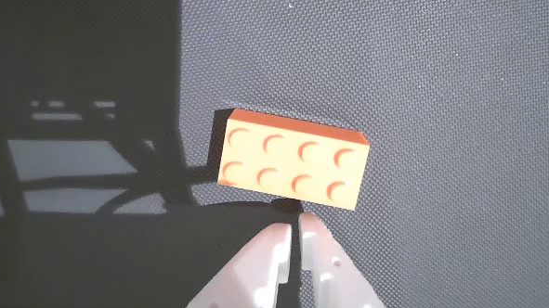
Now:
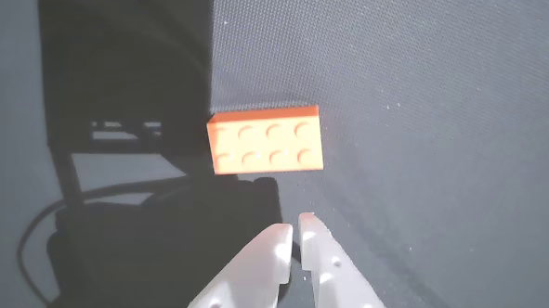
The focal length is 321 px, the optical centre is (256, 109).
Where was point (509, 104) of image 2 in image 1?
out of view
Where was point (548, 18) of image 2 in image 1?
out of view
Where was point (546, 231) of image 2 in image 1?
out of view
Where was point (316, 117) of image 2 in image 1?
moved
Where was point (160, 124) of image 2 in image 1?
moved
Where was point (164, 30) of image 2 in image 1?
moved
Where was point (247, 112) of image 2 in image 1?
moved
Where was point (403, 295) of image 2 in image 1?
out of view
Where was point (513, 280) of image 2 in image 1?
out of view
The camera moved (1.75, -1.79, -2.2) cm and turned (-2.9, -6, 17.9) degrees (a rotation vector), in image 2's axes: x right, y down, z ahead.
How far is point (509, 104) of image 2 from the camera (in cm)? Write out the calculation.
In image 1: out of view, so can't triangulate
Depth by eye ≈ 8.5 cm
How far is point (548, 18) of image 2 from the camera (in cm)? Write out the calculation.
In image 1: out of view, so can't triangulate
Depth by eye ≈ 8.0 cm
